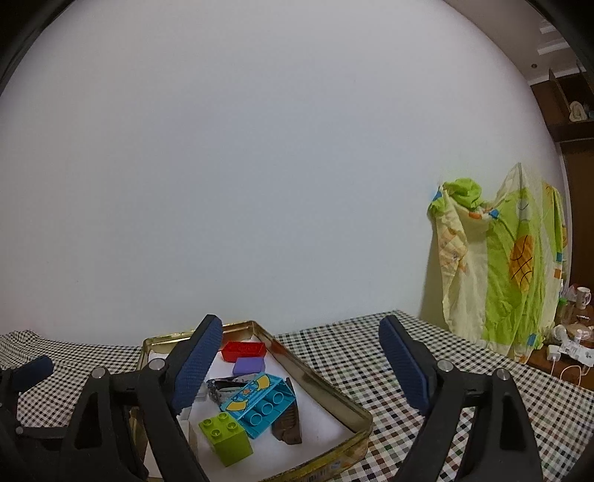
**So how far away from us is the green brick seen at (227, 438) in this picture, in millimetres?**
The depth is 121 mm.

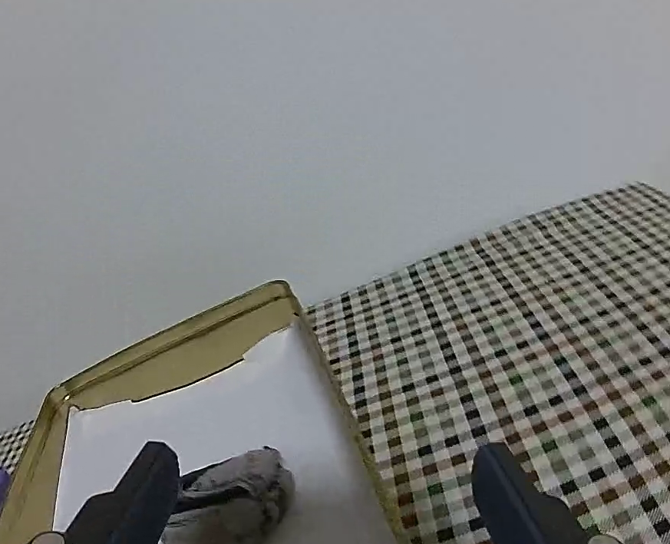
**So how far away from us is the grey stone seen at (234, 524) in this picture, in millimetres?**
The depth is 168 mm.

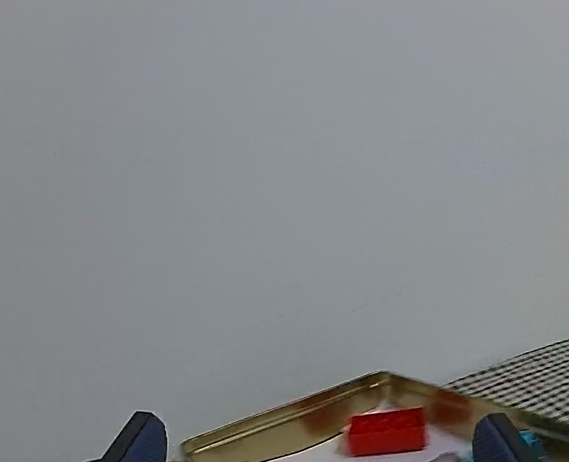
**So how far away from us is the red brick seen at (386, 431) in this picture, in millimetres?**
The depth is 295 mm.

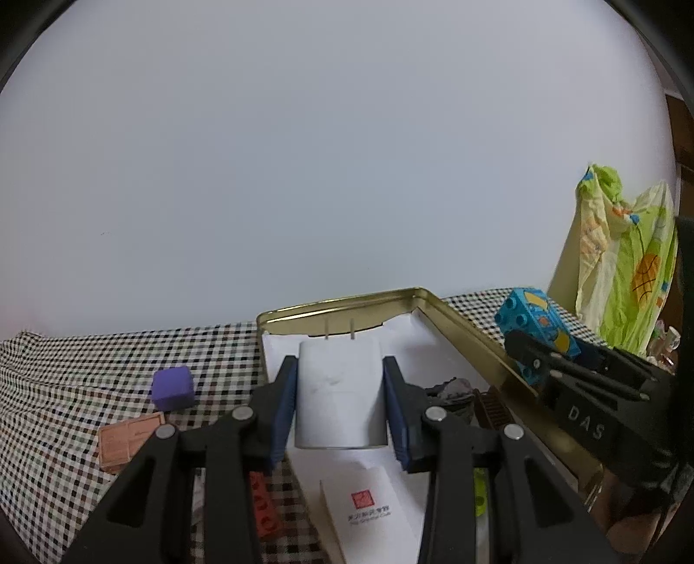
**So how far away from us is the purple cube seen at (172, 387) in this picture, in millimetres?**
The depth is 186 mm.

